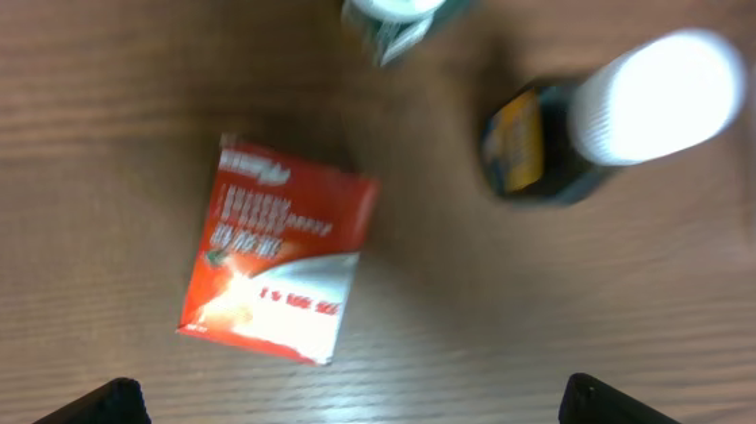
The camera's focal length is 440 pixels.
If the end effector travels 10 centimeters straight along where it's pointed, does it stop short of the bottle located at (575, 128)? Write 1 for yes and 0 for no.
0
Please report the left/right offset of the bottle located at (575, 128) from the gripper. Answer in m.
right by 0.074
